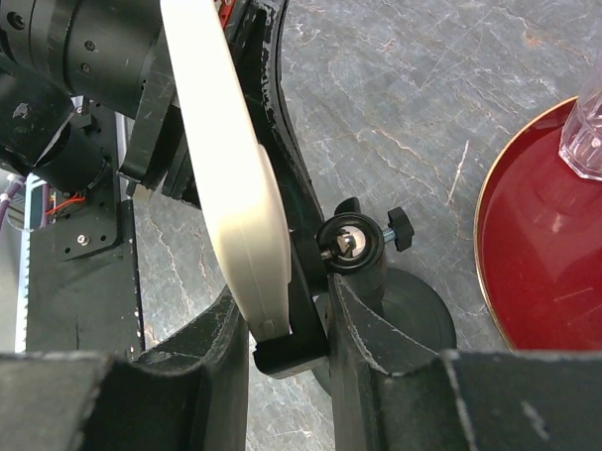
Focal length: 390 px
<question>Need to know how much deeper point (442, 31) is than point (262, 399).
A. 67.9 centimetres
B. 19.8 centimetres
C. 36.7 centimetres</question>
<answer>C. 36.7 centimetres</answer>
<question>Need to know how much deeper point (428, 138) is than point (455, 263).
A. 5.0 centimetres
B. 7.8 centimetres
C. 12.1 centimetres
D. 18.7 centimetres</question>
<answer>A. 5.0 centimetres</answer>
<question>Need to know how much deeper point (363, 182) is than point (223, 13).
A. 23.0 centimetres
B. 43.6 centimetres
C. 12.1 centimetres</question>
<answer>A. 23.0 centimetres</answer>
<question>Tell me the distance between point (458, 332) and point (455, 263).
A. 5.5 centimetres
B. 3.1 centimetres
C. 10.0 centimetres</question>
<answer>A. 5.5 centimetres</answer>
<question>Need depth of point (458, 332) from the camera.
A. 18.8 centimetres
B. 29.5 centimetres</question>
<answer>B. 29.5 centimetres</answer>
<question>How much distance lies between point (442, 31) and point (262, 399), point to point?
A. 28.6 centimetres
B. 118.0 centimetres
C. 73.6 centimetres
D. 45.9 centimetres</question>
<answer>D. 45.9 centimetres</answer>
